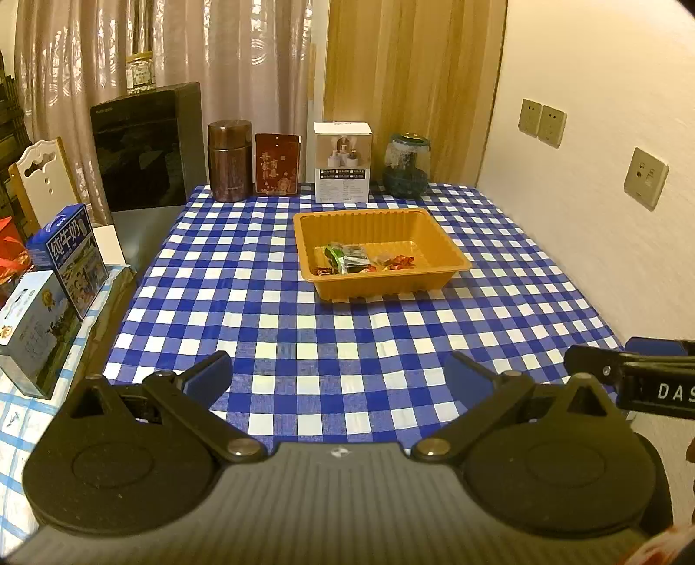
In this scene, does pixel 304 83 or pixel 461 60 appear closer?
pixel 461 60

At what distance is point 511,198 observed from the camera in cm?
80.6

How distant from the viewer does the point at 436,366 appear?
1.367ft

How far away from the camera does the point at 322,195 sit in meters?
0.789

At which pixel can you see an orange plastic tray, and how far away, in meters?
(452,254), 0.542 meters

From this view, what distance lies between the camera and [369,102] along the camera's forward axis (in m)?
0.782

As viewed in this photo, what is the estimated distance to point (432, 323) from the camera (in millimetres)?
485

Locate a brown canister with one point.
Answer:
(229, 161)

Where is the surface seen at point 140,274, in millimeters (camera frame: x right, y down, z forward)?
(-760, 0, 1077)

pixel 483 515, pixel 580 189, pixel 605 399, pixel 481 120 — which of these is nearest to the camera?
pixel 483 515

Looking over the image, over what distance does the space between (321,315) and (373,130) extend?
0.584 metres

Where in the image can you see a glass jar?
(406, 167)

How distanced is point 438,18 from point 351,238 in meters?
0.664

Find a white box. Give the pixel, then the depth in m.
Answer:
(343, 161), 0.738 m

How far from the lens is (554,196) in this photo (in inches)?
24.89

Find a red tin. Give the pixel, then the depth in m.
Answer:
(277, 163), 0.755 m

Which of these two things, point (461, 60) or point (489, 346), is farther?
point (461, 60)

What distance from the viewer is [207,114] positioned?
4.752ft

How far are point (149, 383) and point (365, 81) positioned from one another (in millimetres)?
865

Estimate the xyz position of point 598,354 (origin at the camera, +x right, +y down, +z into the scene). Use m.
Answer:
(0.146, 0.045, 0.135)

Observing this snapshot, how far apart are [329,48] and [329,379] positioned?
0.758 m

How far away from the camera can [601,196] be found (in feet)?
1.596
